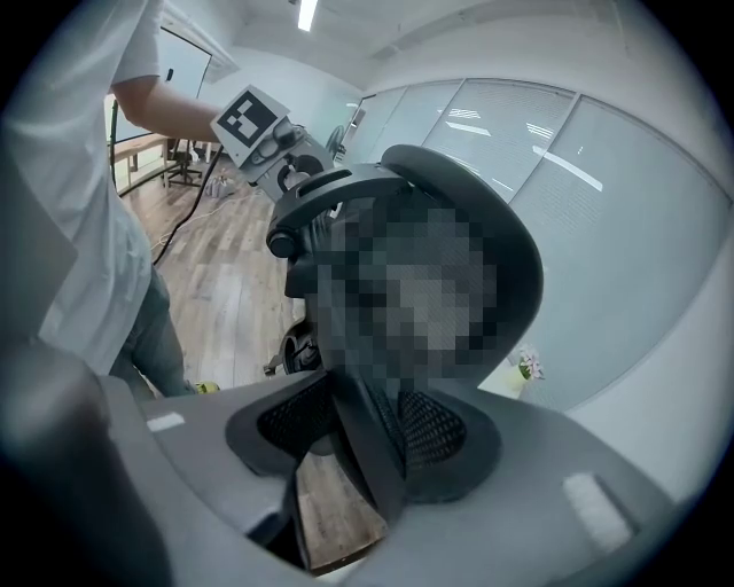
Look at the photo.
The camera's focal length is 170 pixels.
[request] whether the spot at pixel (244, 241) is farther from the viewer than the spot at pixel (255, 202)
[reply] no
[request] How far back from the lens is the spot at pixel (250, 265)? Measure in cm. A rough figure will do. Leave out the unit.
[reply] 133
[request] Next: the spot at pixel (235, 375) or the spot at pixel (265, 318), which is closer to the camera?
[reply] spot at pixel (235, 375)
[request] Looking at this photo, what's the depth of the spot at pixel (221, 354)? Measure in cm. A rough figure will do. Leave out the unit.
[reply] 80
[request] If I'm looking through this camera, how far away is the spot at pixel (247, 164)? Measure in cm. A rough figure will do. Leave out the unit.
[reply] 18
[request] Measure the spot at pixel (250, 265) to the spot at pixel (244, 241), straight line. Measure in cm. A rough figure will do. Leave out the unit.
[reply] 38
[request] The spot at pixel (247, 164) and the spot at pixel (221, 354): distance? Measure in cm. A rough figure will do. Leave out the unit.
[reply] 105
